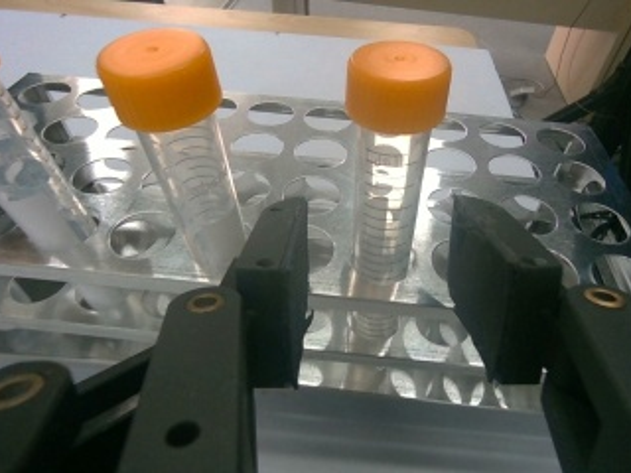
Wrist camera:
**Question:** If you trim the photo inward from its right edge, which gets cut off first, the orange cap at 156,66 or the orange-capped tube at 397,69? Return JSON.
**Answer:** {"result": "the orange-capped tube"}

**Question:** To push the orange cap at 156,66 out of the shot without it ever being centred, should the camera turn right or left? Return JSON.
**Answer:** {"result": "right"}

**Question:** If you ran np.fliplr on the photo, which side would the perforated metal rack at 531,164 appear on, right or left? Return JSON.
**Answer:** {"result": "left"}

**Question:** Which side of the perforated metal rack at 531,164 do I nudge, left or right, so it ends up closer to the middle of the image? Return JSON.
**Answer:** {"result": "right"}

